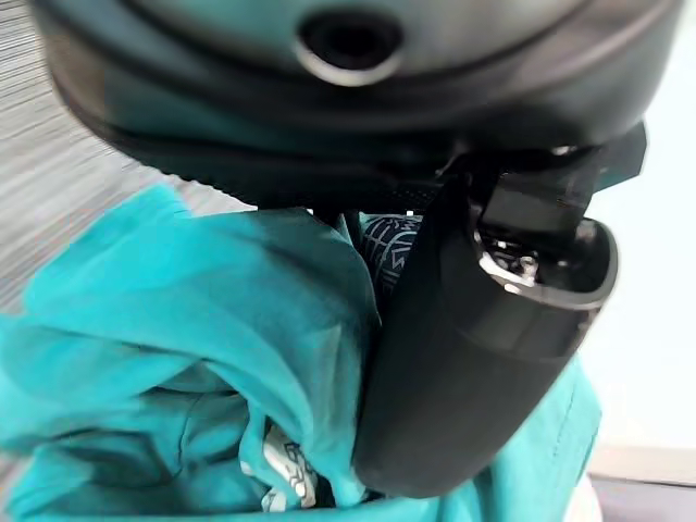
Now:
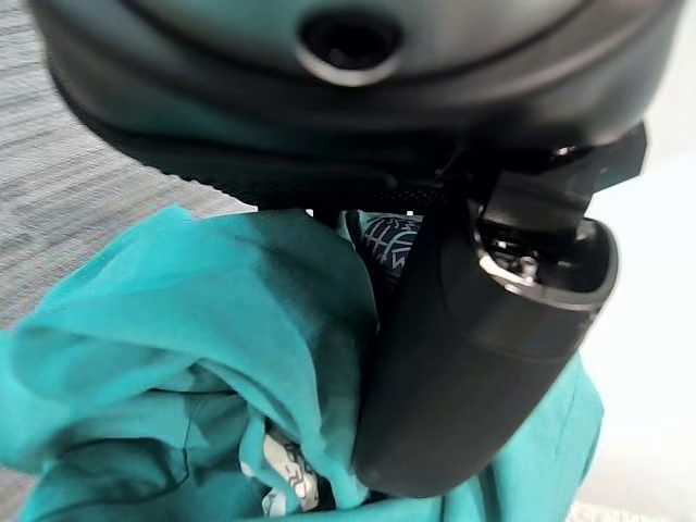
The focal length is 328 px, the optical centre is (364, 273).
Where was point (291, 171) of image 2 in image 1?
on the gripper
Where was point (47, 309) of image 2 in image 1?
moved
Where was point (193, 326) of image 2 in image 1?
moved
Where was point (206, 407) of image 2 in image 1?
moved
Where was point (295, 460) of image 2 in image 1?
moved
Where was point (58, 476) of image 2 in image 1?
moved
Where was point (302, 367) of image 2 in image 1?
moved
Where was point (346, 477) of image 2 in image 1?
moved
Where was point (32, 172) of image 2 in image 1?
out of view
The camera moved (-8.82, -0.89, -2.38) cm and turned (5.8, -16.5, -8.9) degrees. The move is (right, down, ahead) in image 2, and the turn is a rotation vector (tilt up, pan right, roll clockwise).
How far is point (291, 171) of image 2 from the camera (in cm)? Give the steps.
Match in image 1: it moves with the camera, so can't triangulate
Depth by eye ≈ 6.5 cm
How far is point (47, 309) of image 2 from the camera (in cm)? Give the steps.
Match in image 1: it moved, so can't triangulate
Depth by eye ≈ 8.2 cm
